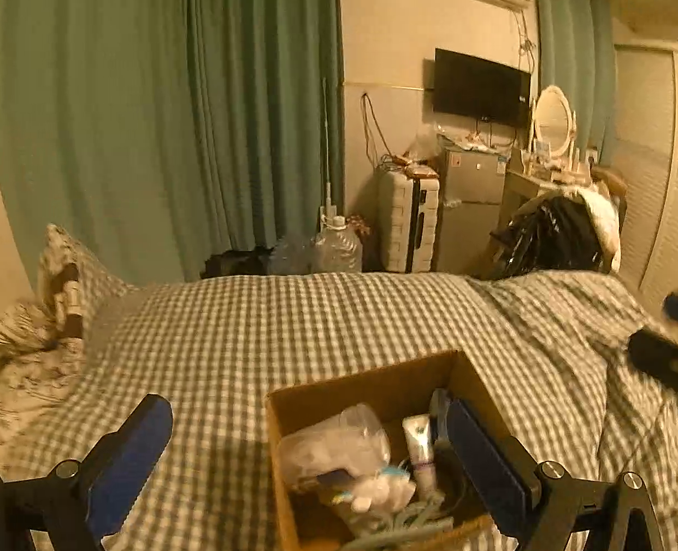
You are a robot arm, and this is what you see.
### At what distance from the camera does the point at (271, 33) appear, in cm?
about 168.0 centimeters

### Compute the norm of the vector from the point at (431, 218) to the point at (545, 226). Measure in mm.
about 715 millimeters

